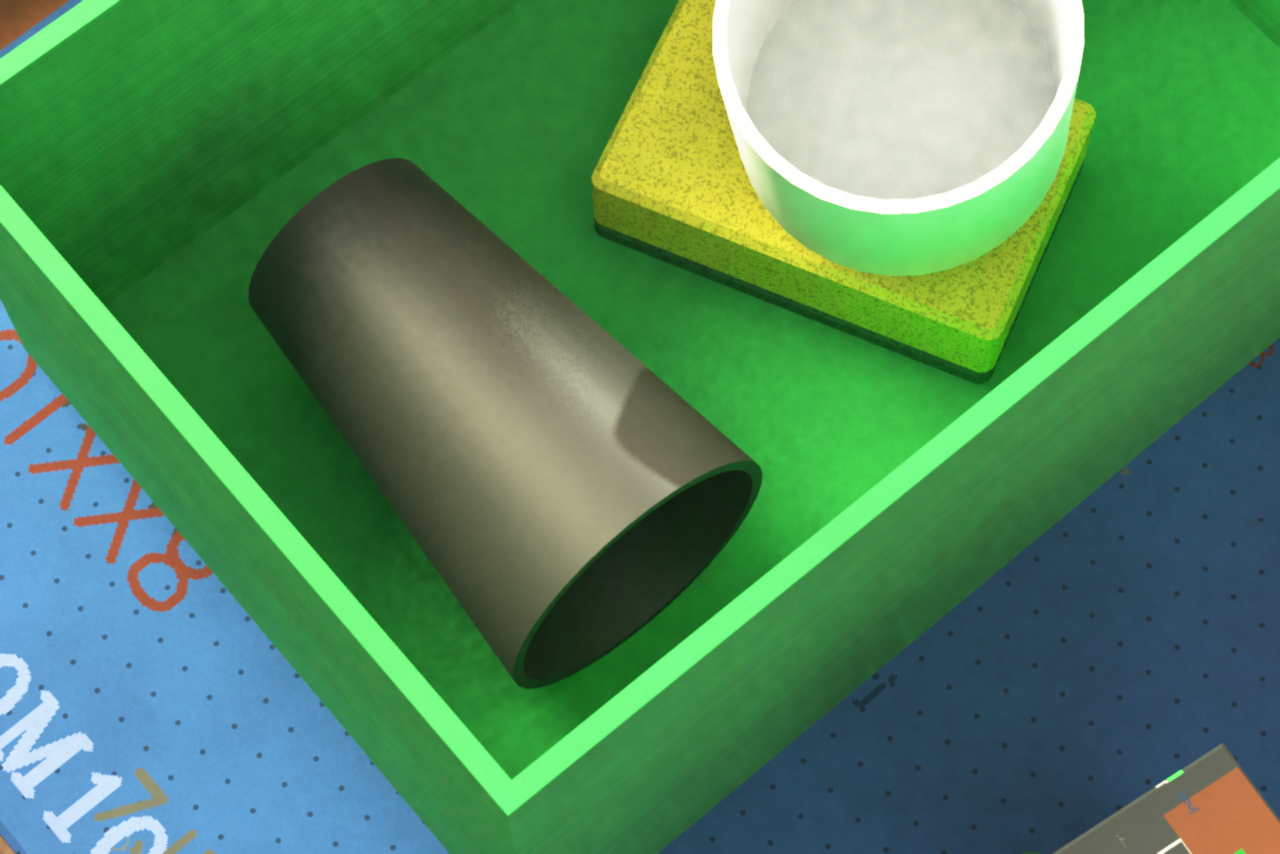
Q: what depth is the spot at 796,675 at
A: 67.7 cm
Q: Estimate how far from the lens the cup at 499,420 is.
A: 68.0 cm
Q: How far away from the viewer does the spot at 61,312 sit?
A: 66.1 cm
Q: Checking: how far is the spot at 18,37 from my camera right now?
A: 80.1 cm
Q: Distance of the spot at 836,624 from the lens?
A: 66.7 cm
